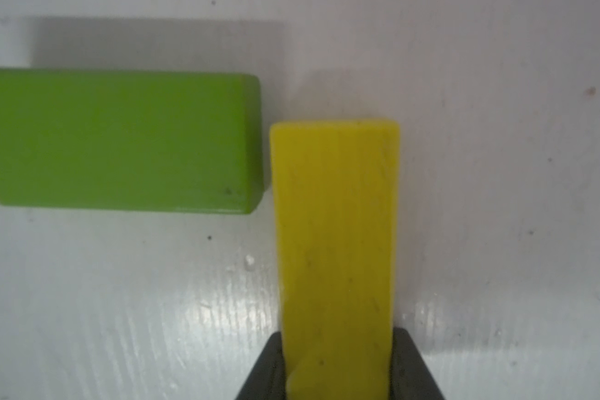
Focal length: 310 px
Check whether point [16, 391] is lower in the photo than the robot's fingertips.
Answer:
Yes.
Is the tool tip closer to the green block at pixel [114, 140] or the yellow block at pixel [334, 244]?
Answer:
The yellow block.
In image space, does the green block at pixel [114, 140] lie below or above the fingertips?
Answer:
Above.
